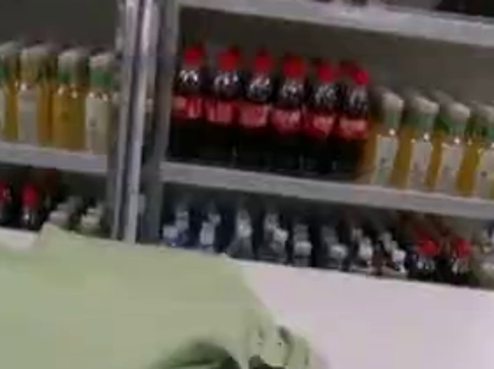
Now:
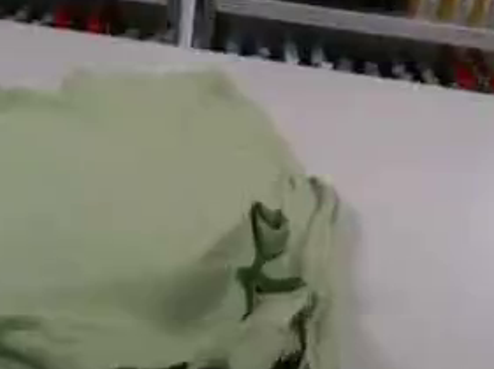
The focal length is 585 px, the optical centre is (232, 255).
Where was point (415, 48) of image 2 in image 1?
[371, 213]
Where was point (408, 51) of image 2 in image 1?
[364, 216]
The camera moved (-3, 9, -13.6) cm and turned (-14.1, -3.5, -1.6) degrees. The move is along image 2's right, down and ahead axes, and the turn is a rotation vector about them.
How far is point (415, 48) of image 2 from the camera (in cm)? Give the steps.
Same point in image 1: (371, 213)
Lens distortion: small
Corrected for the turn = (371, 213) rotated by (14.1, 3.5, 1.6) degrees = (421, 65)
Disparity in y = 65 - 48 = 17 px
Pixels from centre = 65 - 255 = -190 px
Depth = (focal length × move down - pixels from centre × move ahead) / disparity = (585 × 9 - (-190) × (-13.6)) / 17 = (5265 - 2584) / 17 = 2681 / 17 = 157.7 cm
